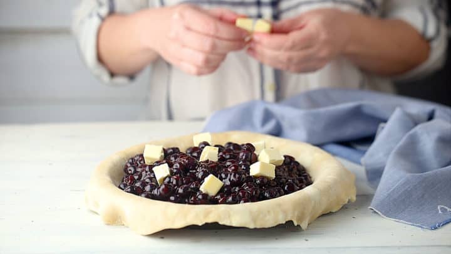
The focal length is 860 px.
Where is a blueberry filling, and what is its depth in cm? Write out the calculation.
Pixel: (221, 170)
Edges: (123, 177), (309, 177)
Apparent size = 309 - 123 = 186 px
True size ~ 20.0 cm
Distance = focal length * true size / apparent size = 860 * 20.0 / 186 = 92.5 cm
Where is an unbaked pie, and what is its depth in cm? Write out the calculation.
Pixel: (217, 182)
Edges: (88, 188), (352, 179)
Apparent size = sqrt((352 - 88)**2 + (188 - 179)**2) = 264 px
True size ~ 28.5 cm
Distance = focal length * true size / apparent size = 860 * 28.5 / 264 = 92.8 cm
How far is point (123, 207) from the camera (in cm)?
89.4
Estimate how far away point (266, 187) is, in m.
0.917
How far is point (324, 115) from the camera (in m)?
1.181
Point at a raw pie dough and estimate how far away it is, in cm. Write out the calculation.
Pixel: (238, 216)
Edges: (86, 199), (354, 185)
Apparent size = sqrt((354 - 86)**2 + (199 - 185)**2) = 268 px
True size ~ 28.6 cm
Distance = focal length * true size / apparent size = 860 * 28.6 / 268 = 91.8 cm
